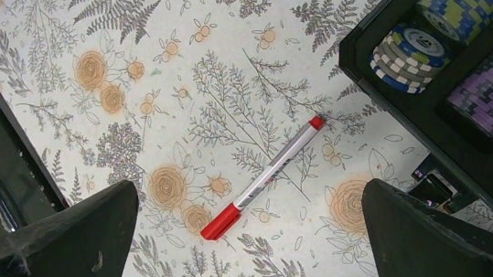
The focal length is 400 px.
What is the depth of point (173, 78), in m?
0.36
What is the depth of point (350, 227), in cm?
30.3
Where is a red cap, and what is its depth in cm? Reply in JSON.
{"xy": [214, 230], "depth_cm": 33.7}
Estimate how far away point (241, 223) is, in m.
0.34
